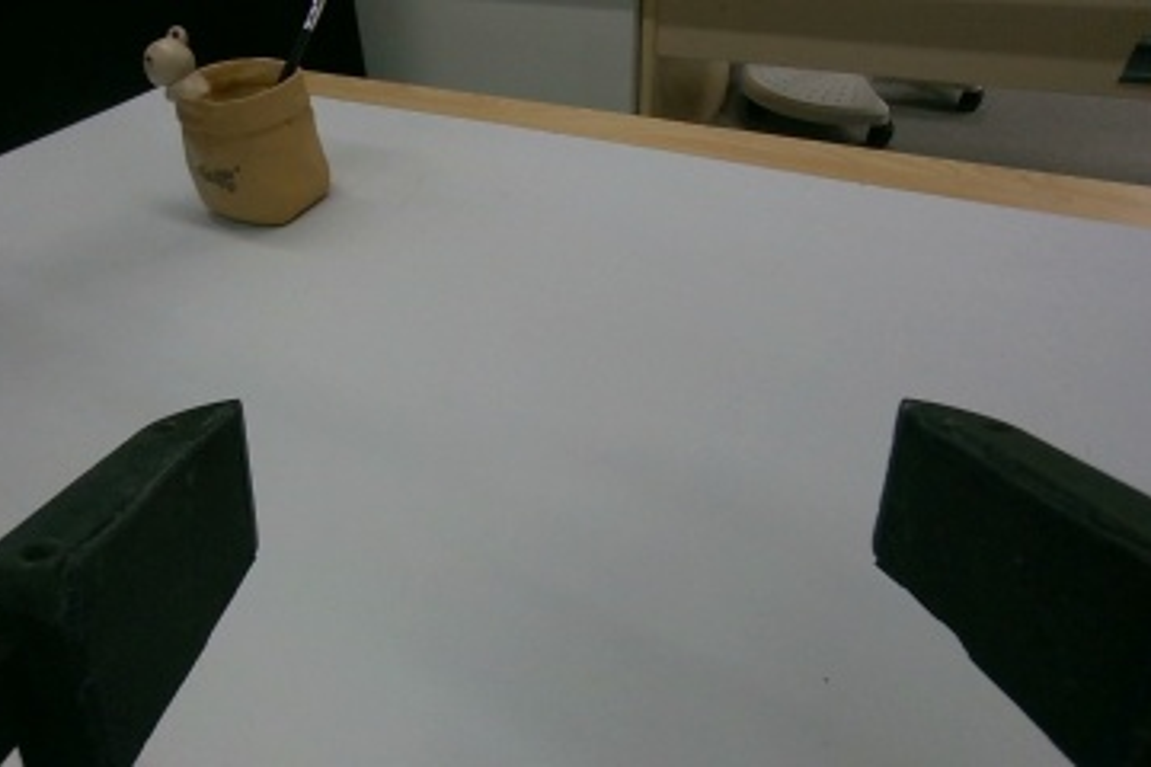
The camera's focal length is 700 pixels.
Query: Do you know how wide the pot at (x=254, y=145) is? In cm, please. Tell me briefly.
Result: It measures about 7.8 cm.
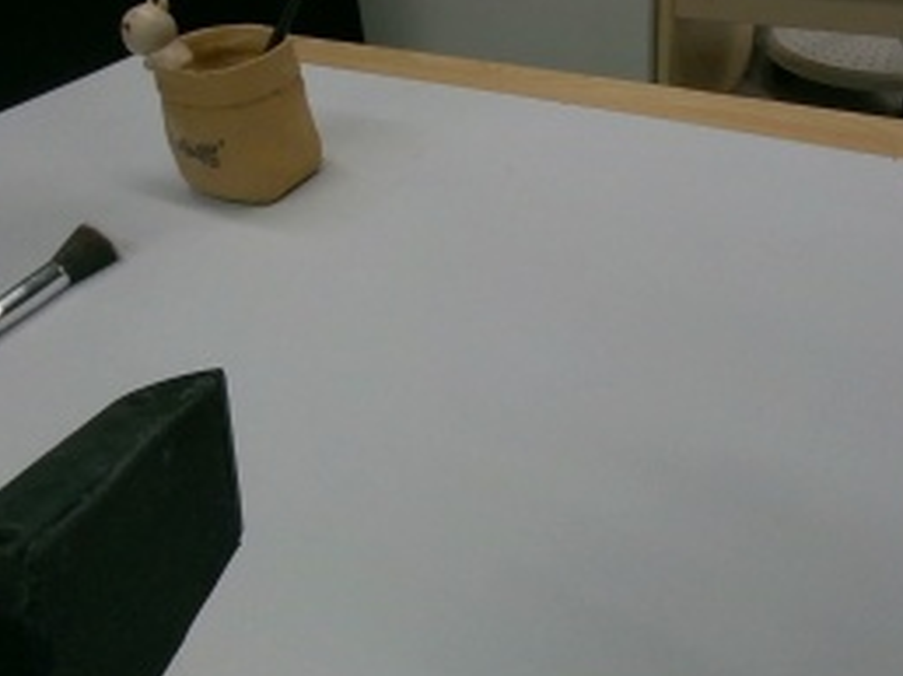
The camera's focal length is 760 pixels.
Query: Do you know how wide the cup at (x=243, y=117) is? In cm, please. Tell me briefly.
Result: It measures about 7.6 cm.
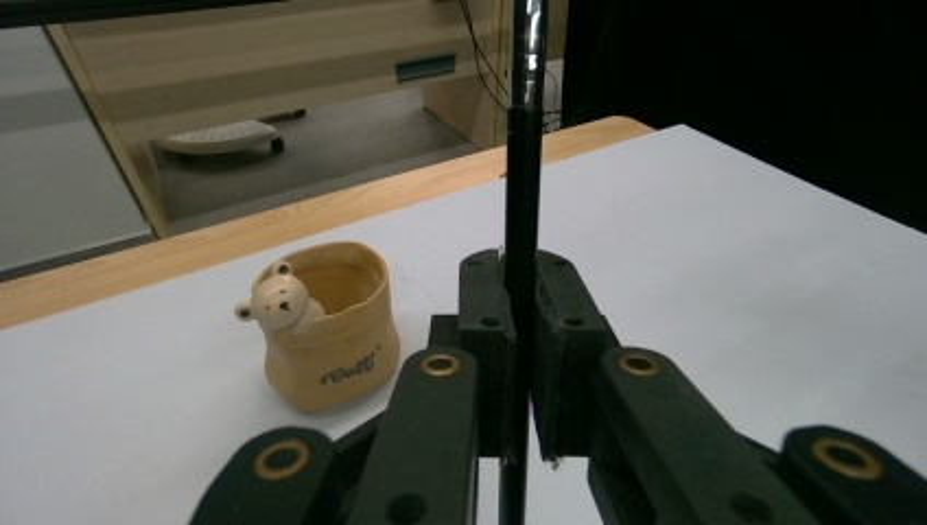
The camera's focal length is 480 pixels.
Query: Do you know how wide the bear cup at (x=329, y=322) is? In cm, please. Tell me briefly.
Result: It measures about 7.4 cm.
